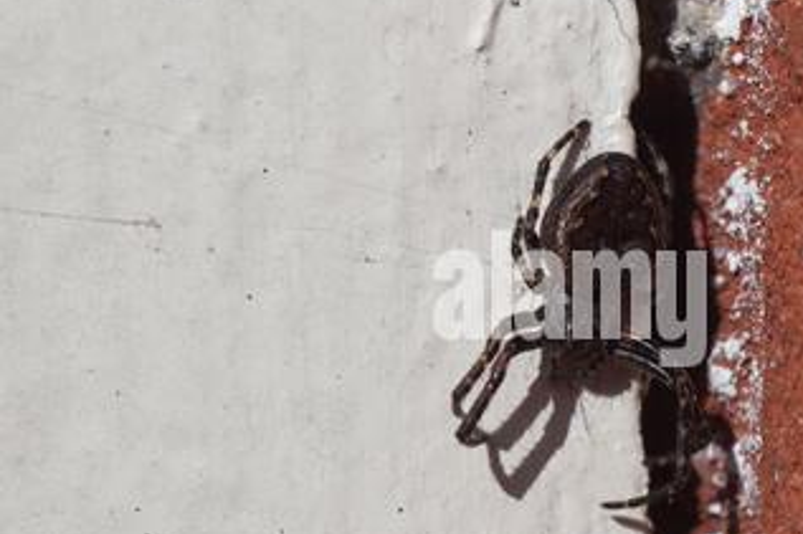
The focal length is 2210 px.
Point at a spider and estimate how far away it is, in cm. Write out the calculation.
Position in the image: (568, 229)
Edge pixels: (588, 122), (604, 507)
Apparent span = sqrt((604 - 588)^2 + (507 - 122)^2) = 385 px
Real span ≈ 2.2 cm
Distance = focal length * real span / apparent span = 2210 * 2.2 / 385 = 12.6 cm
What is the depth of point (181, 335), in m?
0.120
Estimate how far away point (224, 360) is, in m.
0.120
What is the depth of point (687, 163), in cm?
12.6
